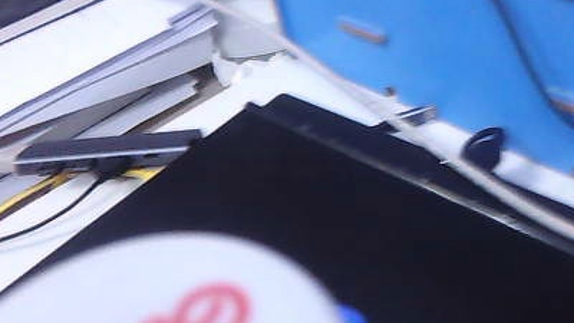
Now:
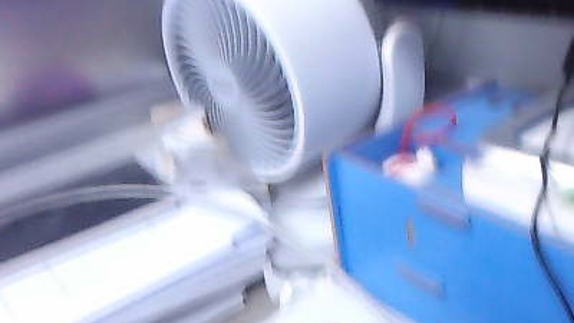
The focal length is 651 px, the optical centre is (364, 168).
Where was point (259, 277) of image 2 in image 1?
[207, 65]
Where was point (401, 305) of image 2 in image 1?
[347, 67]
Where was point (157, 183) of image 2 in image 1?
out of view
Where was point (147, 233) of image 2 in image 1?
[78, 23]
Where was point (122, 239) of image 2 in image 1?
[52, 30]
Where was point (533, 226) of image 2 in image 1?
out of view
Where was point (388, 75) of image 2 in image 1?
out of view
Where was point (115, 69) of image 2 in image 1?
out of view
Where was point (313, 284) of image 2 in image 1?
[262, 65]
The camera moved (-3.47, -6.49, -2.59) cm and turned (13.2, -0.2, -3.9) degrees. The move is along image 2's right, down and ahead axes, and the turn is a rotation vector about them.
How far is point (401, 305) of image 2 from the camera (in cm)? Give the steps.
Match in image 1: (347, 67)
Lens distortion: small
With the camera's turn undone = (347, 67) rotated by (-13.2, 0.2, 3.9) degrees = (351, 217)
Disparity in y = 217 − 305 = -88 px
Pixels from centre = 217 − 168 = 49 px
Depth = (focal length × move down − pixels from centre × move ahead) ÷ disparity = (651 × (-6.49) − 49 × (-2.59)) ÷ (-88) = (-4224.99 − (-126.91)) ÷ (-88) = -4098.08 ÷ (-88) = 46.6 cm
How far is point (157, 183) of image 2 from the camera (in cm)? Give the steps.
Match in image 1: out of view, so can't triangulate
Depth by eye ≈ 63.0 cm
